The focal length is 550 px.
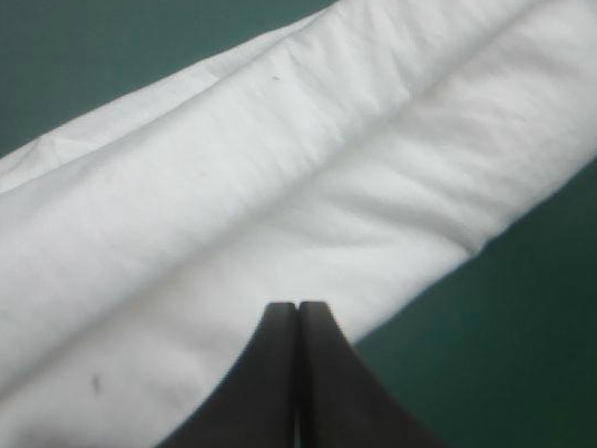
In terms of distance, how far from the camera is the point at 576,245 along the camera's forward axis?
26.6cm

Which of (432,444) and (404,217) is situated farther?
(404,217)

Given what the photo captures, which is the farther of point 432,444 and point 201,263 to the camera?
point 201,263

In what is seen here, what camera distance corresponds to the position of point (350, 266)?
0.757 feet

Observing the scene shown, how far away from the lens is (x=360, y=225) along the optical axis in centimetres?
23.5

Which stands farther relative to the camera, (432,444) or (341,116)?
(341,116)

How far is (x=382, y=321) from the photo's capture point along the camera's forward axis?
0.232m

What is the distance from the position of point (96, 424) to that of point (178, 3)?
0.556 feet

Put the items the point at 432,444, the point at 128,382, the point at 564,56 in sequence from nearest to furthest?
the point at 432,444 < the point at 128,382 < the point at 564,56

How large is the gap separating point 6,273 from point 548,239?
0.754ft

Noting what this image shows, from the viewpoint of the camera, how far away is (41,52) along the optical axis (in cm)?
21.4

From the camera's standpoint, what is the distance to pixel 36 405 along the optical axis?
0.633 ft

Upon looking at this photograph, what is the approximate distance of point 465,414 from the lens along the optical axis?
23.7 cm

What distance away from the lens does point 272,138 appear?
0.229 m

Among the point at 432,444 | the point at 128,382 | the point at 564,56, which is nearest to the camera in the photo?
the point at 432,444

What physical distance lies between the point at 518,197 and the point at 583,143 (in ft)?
0.156

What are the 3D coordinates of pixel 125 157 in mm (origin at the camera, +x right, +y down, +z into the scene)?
(-68, -26, 215)

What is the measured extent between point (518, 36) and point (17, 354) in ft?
0.837

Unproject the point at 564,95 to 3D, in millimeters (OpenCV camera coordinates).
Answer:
(128, -62, 266)

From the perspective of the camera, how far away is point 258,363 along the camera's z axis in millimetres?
90

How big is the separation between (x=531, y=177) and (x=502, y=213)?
0.86 inches

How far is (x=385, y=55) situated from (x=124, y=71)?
0.114 m

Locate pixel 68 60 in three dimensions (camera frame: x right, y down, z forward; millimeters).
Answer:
(-91, -65, 216)
